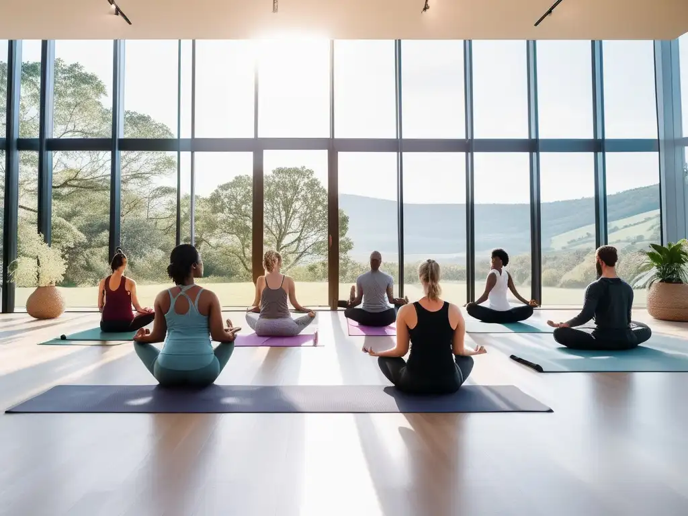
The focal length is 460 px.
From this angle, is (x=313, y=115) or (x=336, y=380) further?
(x=313, y=115)

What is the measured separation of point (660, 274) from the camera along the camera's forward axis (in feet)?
21.4

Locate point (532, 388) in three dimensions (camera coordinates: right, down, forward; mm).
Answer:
(1273, 883, 3125)

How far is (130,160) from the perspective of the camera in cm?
769

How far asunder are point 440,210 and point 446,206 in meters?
0.12

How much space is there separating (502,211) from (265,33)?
4778mm

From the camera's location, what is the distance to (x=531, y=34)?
17.2ft

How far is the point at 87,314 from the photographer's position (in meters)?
7.25

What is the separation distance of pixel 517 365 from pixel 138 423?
286cm

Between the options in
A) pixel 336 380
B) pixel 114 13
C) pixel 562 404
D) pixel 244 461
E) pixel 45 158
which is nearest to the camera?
pixel 244 461

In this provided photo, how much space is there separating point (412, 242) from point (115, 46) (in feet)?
19.4

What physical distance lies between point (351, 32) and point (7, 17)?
140 inches

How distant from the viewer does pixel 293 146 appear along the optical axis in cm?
781

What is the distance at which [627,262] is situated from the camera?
7.88 metres

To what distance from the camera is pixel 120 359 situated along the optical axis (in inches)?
156

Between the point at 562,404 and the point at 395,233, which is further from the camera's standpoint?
the point at 395,233

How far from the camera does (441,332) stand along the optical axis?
105 inches

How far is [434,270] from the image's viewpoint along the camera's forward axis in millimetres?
2762

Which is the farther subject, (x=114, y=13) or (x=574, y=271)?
(x=574, y=271)

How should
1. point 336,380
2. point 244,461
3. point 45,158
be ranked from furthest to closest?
1. point 45,158
2. point 336,380
3. point 244,461

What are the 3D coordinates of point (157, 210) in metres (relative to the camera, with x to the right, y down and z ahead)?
(-3.09, -0.79, 7.67)

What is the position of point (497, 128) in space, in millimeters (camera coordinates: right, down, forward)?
(2610, -2199, 7867)

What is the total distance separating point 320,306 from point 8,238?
16.4 feet
